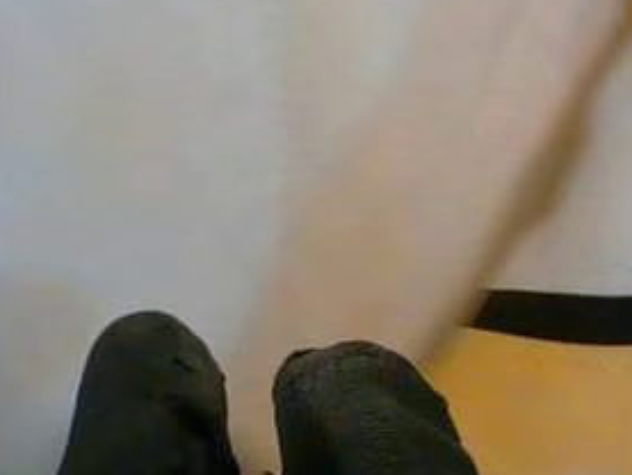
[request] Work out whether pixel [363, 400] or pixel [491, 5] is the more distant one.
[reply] pixel [491, 5]
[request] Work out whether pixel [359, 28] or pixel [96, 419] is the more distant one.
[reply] pixel [359, 28]
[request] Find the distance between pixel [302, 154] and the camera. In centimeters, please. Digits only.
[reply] 14.5
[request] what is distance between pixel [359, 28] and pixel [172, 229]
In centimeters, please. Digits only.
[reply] 4.7
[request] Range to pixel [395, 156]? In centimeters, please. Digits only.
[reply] 15.3
